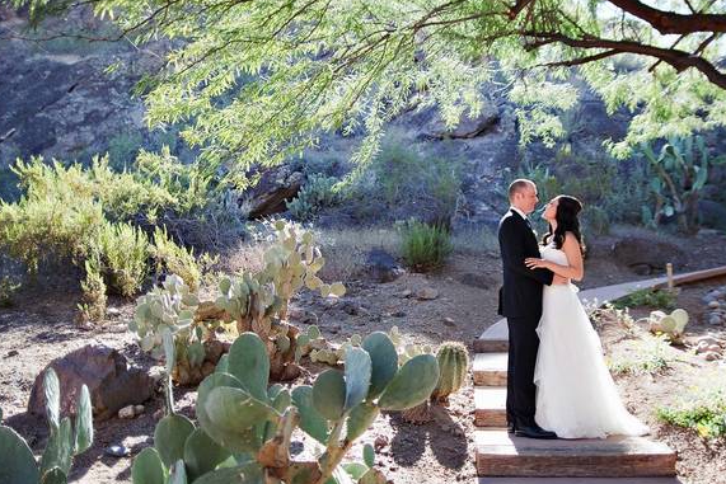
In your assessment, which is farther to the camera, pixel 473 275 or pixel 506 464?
pixel 473 275

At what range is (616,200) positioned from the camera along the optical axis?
17.3 m

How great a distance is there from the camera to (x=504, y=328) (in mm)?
8376

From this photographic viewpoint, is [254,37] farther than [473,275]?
No

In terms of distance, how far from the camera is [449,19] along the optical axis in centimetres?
569

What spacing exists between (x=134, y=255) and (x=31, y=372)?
10.4ft

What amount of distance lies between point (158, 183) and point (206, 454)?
1158 centimetres

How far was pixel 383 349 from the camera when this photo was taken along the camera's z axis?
249 cm

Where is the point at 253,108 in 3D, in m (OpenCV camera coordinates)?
(-0.85, -1.04, 5.93)

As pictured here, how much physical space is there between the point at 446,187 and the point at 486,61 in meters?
9.12

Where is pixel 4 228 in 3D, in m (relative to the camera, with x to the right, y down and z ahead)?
(-4.24, -0.17, 9.26)

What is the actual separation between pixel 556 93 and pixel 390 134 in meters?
13.5

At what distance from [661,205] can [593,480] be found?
1434 centimetres

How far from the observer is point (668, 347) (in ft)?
21.5

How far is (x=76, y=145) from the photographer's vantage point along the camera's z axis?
22.9 meters

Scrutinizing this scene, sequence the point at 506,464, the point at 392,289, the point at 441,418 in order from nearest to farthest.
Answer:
the point at 506,464, the point at 441,418, the point at 392,289

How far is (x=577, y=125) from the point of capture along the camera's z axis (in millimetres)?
20981

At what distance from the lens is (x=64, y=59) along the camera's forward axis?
27341 mm

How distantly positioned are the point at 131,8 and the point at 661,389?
4542mm

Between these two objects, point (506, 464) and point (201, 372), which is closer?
point (506, 464)

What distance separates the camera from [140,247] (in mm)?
9004

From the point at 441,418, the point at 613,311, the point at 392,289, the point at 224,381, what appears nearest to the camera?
the point at 224,381

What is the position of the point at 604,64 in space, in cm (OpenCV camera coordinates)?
(246, -181, 747)
